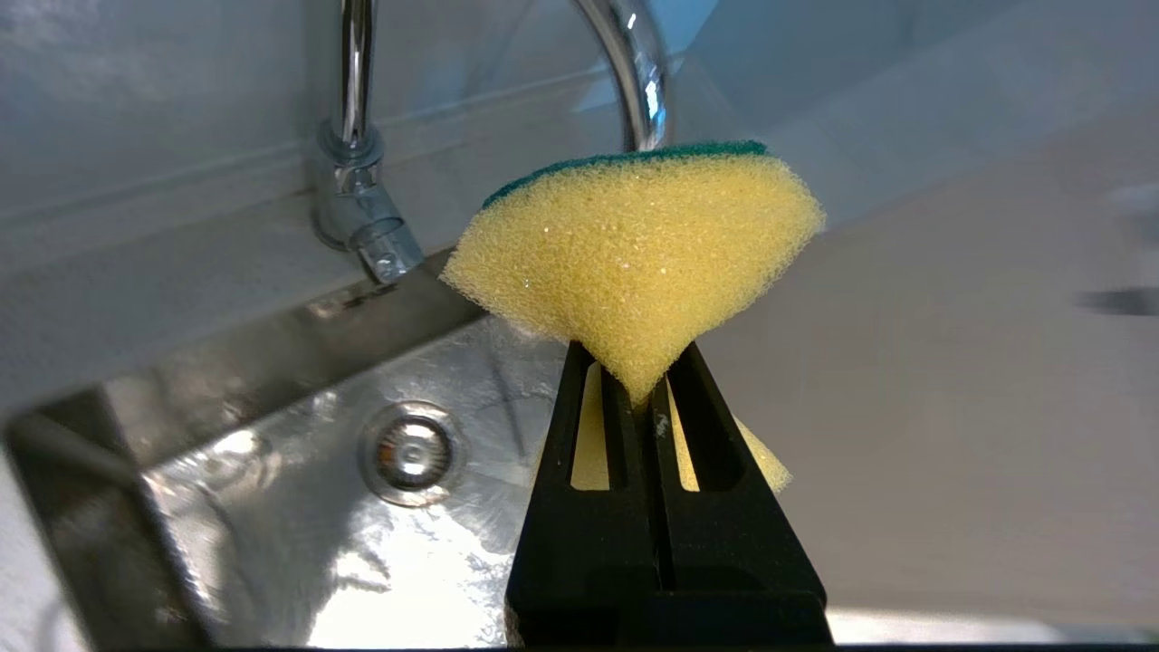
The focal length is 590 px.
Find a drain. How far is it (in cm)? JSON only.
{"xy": [412, 445], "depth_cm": 62.4}
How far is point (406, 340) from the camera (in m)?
0.63
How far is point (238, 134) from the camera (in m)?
0.39
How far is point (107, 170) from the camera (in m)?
0.35
